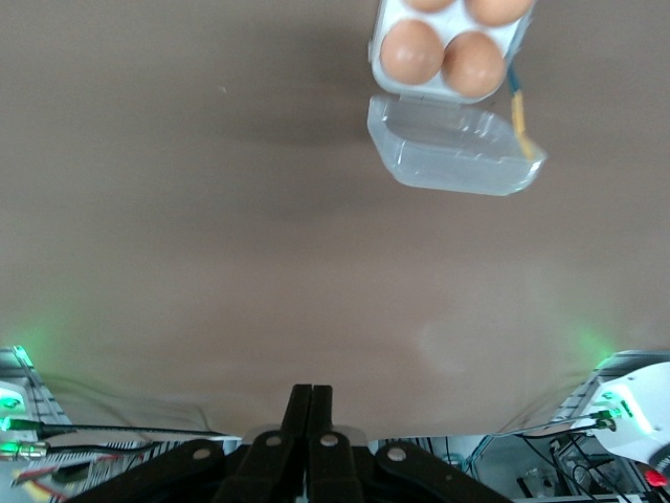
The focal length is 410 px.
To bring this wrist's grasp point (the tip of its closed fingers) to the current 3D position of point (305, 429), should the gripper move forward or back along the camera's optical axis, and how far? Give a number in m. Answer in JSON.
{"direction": "back", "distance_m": 0.034}

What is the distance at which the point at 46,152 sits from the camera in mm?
342

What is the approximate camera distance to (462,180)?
24.2cm

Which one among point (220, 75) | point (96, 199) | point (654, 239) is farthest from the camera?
point (654, 239)

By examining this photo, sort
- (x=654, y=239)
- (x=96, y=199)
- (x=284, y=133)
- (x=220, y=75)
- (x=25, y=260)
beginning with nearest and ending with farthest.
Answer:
1. (x=220, y=75)
2. (x=284, y=133)
3. (x=96, y=199)
4. (x=25, y=260)
5. (x=654, y=239)

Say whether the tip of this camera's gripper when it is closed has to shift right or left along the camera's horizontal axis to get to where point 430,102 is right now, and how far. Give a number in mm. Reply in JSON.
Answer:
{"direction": "right", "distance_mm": 84}

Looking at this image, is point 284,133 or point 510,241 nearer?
point 284,133

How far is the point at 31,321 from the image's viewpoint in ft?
1.542

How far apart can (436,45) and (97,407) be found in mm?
653

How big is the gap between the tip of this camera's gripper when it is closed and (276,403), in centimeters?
52.1

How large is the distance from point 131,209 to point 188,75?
0.477ft

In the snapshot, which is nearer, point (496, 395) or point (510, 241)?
point (510, 241)

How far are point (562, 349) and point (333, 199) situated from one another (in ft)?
1.505

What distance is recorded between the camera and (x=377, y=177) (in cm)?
39.0

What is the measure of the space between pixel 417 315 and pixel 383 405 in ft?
0.749

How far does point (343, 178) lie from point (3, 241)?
33.9 cm

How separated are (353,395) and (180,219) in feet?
1.325

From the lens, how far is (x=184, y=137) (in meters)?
0.346

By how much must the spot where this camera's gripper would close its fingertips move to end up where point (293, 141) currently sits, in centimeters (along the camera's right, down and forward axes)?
(-2.9, -16.3, 19.5)

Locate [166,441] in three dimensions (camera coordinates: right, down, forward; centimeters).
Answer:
(-28.7, 31.0, 67.4)

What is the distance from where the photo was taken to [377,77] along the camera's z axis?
0.305 m

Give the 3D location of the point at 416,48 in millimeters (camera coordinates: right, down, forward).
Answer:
(52, -138, 268)

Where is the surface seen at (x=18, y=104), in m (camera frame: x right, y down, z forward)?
(-0.250, -0.119, 0.315)

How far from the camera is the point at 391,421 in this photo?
28.52 inches

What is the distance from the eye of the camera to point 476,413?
736mm

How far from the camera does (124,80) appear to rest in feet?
1.020

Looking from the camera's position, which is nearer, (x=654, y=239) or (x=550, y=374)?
(x=654, y=239)
